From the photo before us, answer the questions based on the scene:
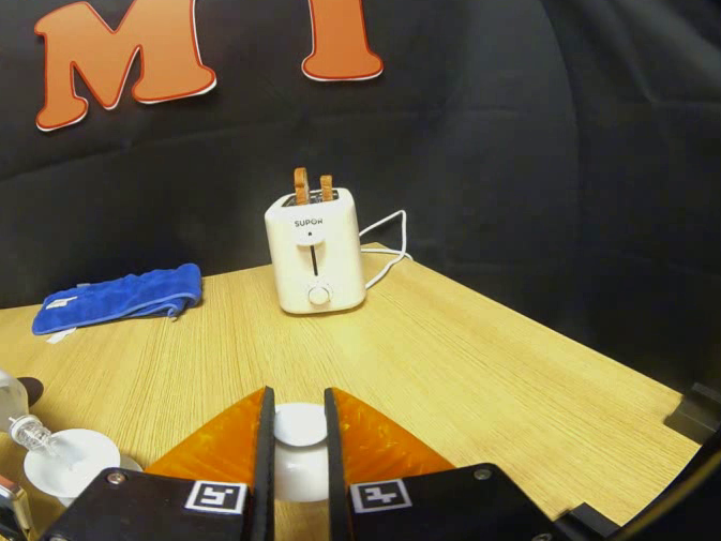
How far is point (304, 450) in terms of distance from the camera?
0.113 metres

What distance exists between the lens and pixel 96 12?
0.323 meters

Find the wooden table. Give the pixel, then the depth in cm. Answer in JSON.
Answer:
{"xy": [464, 381], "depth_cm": 29.8}

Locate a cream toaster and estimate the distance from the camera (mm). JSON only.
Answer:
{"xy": [313, 252], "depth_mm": 439}

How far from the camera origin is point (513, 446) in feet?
0.687

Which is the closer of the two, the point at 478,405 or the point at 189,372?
the point at 478,405

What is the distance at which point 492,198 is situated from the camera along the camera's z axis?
679 millimetres

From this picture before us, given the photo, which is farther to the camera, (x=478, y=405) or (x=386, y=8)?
(x=386, y=8)

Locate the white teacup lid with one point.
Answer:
(300, 459)

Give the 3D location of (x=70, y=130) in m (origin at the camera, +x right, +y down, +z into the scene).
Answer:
(-0.530, -0.293, 0.418)

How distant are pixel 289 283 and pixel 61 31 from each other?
72.7 centimetres

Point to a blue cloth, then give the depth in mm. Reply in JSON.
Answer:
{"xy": [120, 296], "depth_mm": 510}

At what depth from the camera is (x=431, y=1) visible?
1.787ft

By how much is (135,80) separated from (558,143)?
2.701 feet

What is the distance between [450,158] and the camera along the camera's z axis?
695 millimetres

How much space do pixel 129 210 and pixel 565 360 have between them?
0.735 m

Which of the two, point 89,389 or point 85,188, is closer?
point 89,389

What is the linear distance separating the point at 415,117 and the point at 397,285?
0.417 meters

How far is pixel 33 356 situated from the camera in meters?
0.333

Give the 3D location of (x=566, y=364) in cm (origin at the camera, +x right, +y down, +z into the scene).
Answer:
(20.9, 10.8, 28.8)

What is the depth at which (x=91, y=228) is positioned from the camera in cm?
52.3
